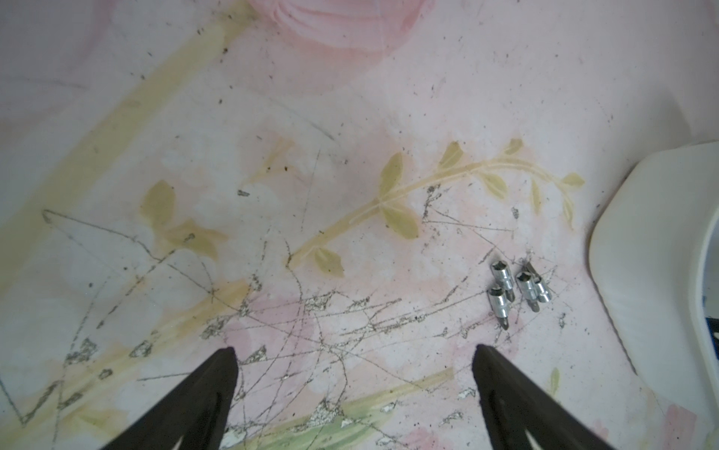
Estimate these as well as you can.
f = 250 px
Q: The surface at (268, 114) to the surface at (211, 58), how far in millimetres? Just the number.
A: 31
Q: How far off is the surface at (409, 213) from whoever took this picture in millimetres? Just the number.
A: 154
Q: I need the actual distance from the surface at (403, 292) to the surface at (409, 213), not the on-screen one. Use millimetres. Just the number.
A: 46
